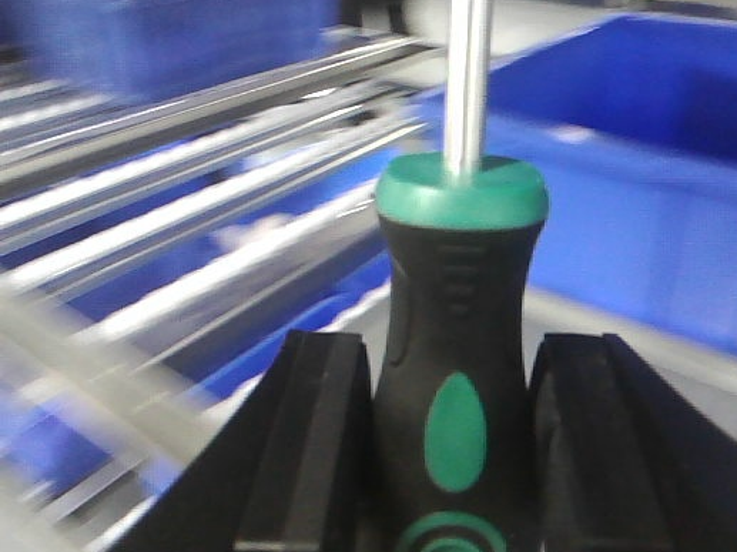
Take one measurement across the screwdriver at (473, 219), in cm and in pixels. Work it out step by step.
True span ≈ 2.4 cm
Edge pixels: (380, 218), (543, 221)
Span in pixels = √((543 − 380)² + (221 − 218)²) = 163 px
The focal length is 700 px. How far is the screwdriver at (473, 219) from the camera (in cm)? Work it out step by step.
Distance from the camera = focal length × true span / span in pixels = 700 × 2.4 / 163 = 10.3 cm
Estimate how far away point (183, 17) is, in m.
1.103
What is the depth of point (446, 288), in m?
0.097
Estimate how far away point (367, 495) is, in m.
0.075
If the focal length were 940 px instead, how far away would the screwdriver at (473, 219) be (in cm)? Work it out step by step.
Distance from the camera = focal length × true span / span in pixels = 940 × 2.4 / 163 = 13.8 cm
